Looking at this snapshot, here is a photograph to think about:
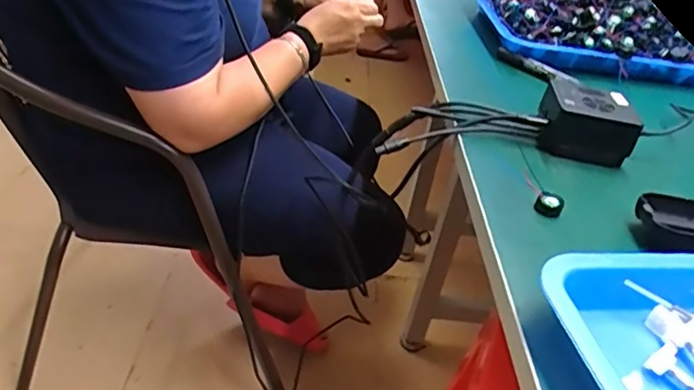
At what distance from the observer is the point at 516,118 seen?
1.798 ft

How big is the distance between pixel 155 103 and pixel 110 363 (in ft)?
2.779

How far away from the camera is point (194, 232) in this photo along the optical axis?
932 millimetres

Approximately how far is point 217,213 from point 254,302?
35.1cm

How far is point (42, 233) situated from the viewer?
1.478 meters

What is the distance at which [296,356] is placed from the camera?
1.180m

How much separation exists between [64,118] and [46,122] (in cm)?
3.3

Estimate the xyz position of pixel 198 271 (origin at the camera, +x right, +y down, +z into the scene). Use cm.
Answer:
(-36.7, 18.8, 139.1)

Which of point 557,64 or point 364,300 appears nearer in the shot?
point 557,64

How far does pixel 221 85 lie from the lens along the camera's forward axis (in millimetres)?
715

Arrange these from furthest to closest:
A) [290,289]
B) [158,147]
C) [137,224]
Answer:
1. [290,289]
2. [137,224]
3. [158,147]

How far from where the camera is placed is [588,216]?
18.63 inches

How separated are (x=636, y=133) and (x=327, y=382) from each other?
833mm

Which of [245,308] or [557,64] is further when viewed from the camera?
[245,308]

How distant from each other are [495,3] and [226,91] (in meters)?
0.404

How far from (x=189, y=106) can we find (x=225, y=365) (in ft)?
2.265

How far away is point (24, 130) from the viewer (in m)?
0.787

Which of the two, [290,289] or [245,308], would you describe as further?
[290,289]

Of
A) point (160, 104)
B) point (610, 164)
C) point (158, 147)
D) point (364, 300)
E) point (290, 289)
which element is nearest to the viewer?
point (610, 164)

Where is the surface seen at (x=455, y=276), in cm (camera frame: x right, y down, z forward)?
(22.8, 17.2, 119.8)

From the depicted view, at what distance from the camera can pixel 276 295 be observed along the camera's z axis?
117.1cm

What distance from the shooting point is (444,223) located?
1.161 meters

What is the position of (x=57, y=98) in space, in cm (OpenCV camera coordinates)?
(-38.0, -12.6, 73.3)
